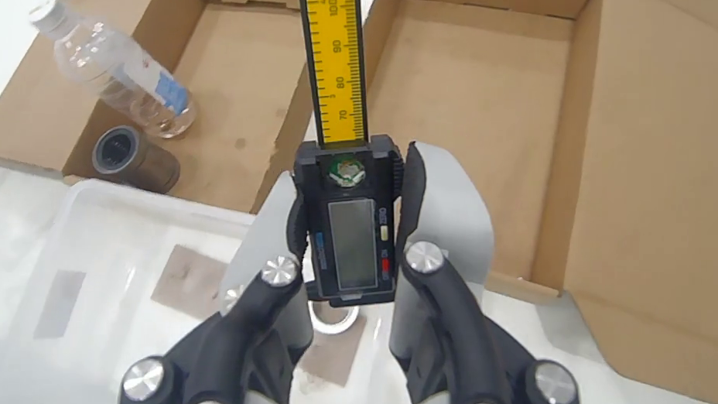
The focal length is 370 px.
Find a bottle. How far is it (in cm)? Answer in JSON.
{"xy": [94, 54], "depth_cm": 31.0}
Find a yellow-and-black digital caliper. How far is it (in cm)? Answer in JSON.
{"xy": [349, 176], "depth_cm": 11.6}
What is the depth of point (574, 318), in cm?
30.7
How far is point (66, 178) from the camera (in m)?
0.360
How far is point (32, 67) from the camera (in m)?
0.511
